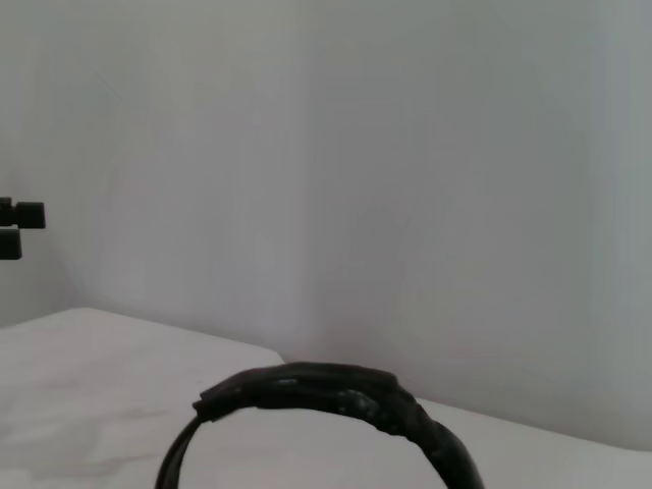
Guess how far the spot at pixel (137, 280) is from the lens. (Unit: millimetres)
788 mm

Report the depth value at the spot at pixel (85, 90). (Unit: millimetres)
770 mm

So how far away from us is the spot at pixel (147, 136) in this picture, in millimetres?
715 mm

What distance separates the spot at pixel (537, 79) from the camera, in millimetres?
439 mm

